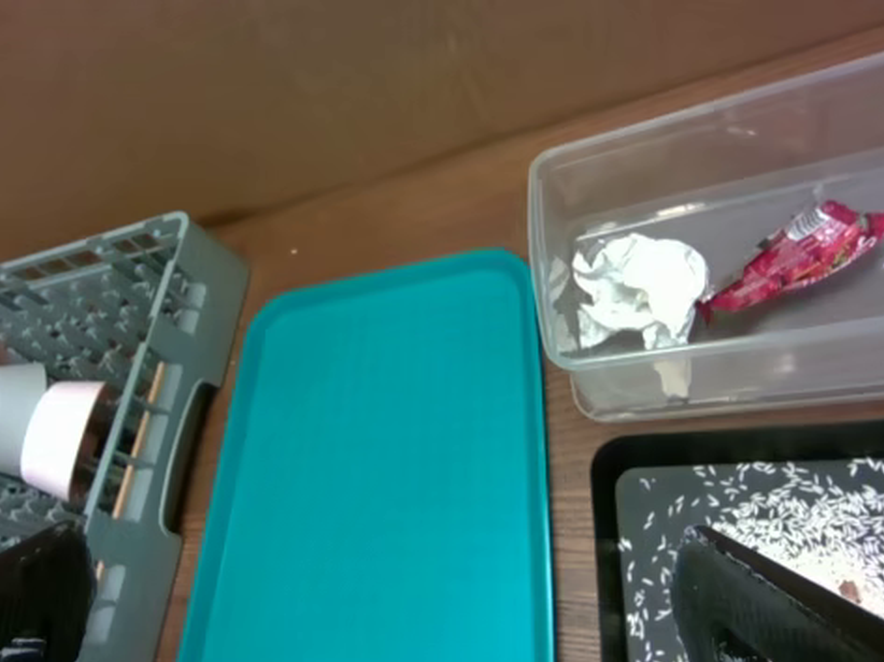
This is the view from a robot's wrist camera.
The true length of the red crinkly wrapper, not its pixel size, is 0.12 metres.
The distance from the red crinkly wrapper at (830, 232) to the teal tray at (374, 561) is 0.41 metres.
